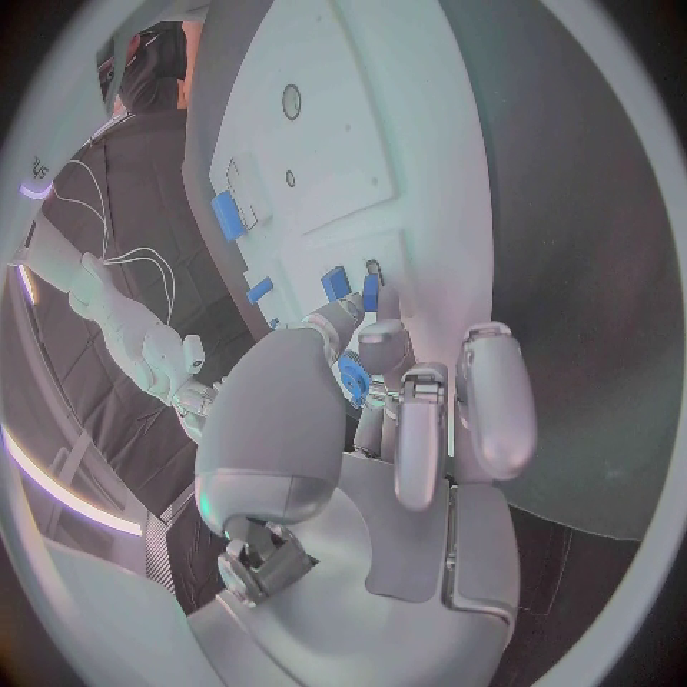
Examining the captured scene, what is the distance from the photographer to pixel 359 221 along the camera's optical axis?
12.9 centimetres

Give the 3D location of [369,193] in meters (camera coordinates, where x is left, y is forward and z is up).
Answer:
(-0.014, 0.105, 0.073)

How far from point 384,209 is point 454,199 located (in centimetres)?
4.5

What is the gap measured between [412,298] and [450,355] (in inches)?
1.91

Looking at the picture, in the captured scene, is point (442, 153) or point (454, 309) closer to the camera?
point (442, 153)

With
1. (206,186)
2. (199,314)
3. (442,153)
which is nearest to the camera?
(442,153)

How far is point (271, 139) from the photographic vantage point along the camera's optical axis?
12.9 centimetres

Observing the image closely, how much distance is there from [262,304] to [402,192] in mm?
312

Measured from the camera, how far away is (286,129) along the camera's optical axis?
0.370 feet

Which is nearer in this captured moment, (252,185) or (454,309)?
(454,309)

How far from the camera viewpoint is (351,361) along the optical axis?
0.763 ft

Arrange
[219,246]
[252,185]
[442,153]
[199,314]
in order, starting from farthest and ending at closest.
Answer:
1. [199,314]
2. [219,246]
3. [252,185]
4. [442,153]

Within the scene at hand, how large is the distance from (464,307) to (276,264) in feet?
0.715

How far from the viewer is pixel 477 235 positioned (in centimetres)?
8.4

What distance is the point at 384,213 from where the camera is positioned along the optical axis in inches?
4.47

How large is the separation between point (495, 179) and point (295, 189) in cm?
14.5

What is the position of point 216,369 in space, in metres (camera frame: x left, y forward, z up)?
(0.798, 1.052, -0.121)

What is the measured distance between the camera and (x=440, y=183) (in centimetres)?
8.2

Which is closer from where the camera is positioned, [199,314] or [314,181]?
[314,181]

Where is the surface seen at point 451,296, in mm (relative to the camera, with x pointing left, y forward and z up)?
(-68, 114, 25)

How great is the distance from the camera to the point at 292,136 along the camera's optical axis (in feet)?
0.373

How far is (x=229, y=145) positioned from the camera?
17.7 centimetres

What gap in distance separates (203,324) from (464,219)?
3.996 feet
